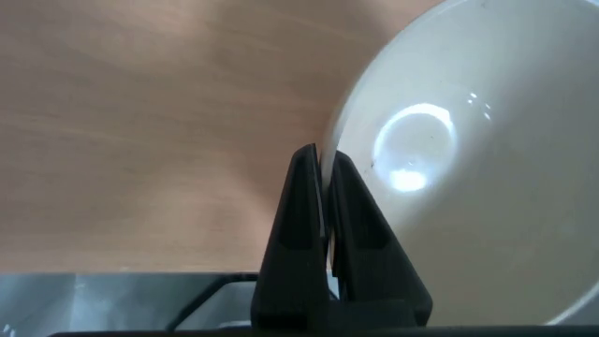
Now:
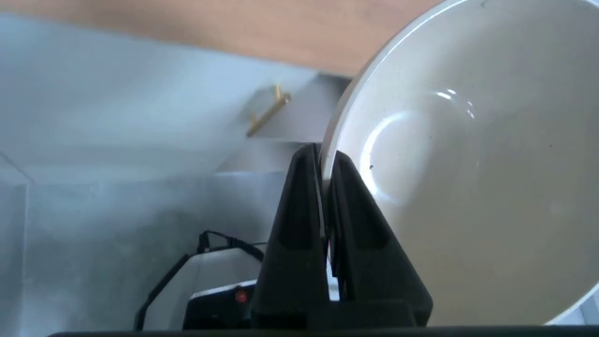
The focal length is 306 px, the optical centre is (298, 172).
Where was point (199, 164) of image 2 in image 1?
hidden
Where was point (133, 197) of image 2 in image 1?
hidden
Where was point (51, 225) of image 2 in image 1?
hidden
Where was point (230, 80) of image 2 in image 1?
hidden
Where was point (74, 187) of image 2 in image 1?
hidden
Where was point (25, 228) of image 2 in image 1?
hidden
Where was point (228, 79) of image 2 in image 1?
hidden
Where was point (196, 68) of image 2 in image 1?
hidden
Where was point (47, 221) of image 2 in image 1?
hidden
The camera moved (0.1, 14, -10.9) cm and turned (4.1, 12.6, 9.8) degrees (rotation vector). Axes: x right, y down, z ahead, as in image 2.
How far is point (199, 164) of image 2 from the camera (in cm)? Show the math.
In image 1: hidden, so can't triangulate
Depth by eye ≈ 77.0 cm
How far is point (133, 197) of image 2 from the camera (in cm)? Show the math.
In image 1: hidden, so can't triangulate
Depth by eye ≈ 89.7 cm
